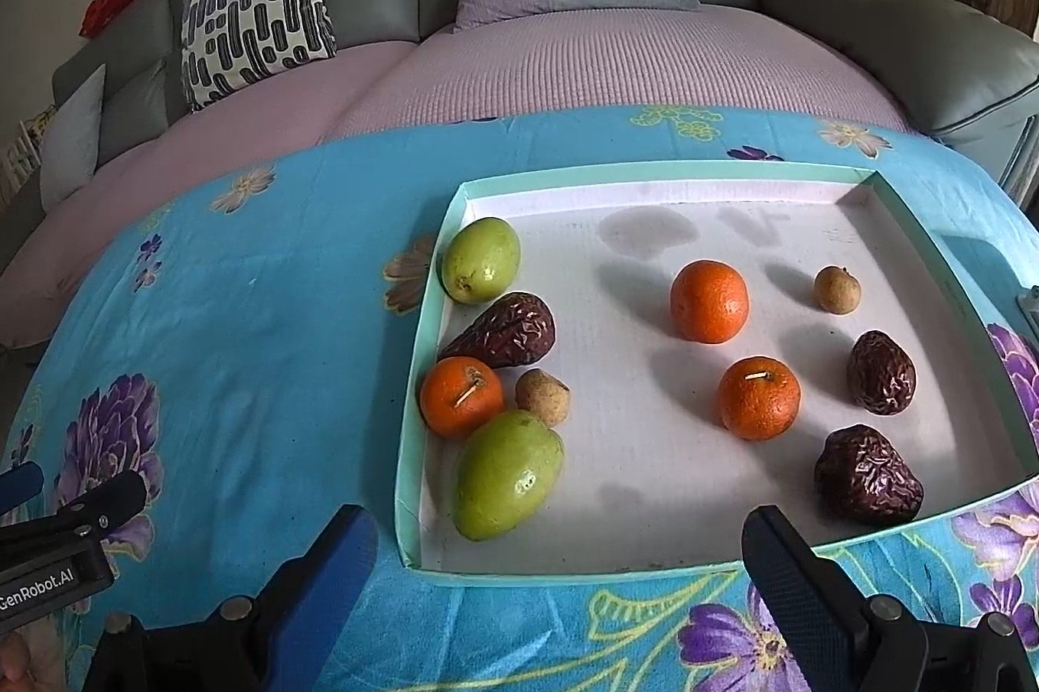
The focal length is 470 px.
[request] If paint floods the photo upward from the bottom, does the orange located at 709,297 stay clear of it longer than the green fruit located at 509,466?
[reply] Yes.
[request] Is the orange located at 709,297's pixel column index in the image higher than the green fruit located at 509,466's?
[reply] Yes.
[request] Turn this photo 90° to the right: does the green fruit located at 509,466 end up below or above the orange located at 709,297?
[reply] Above.
